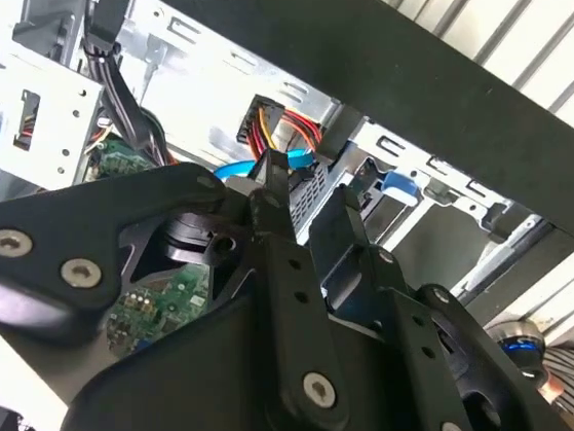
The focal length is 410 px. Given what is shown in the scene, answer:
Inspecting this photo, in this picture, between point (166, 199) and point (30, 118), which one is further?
point (30, 118)

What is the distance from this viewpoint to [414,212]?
203 mm

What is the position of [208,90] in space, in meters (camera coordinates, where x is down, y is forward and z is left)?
(-0.100, 0.324, 0.063)

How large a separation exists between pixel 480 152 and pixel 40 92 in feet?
0.59

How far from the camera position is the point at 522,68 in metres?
0.32

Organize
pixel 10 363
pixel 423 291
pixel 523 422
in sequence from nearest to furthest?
pixel 10 363 → pixel 523 422 → pixel 423 291

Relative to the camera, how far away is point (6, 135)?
17.3cm

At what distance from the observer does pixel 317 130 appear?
0.23m

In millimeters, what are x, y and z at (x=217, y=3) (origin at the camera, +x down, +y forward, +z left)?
(-72, 136, 24)

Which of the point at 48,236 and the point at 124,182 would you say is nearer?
the point at 48,236

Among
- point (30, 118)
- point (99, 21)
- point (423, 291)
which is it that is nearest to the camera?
point (423, 291)

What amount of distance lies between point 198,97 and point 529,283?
0.861ft

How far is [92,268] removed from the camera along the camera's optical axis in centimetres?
6.8

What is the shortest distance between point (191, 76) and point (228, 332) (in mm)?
285

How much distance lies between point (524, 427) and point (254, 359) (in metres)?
0.06

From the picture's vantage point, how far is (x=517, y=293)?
20.4 cm

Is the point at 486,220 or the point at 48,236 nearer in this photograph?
the point at 48,236

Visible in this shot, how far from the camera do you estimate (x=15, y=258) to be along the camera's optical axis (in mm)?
63

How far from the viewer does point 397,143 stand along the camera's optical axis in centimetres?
16.6

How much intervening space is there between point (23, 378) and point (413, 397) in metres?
0.06

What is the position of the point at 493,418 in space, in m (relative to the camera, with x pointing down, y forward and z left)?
(0.046, 0.092, -0.046)

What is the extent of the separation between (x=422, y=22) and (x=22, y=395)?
32.4 cm

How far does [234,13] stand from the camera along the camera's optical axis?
0.451 ft
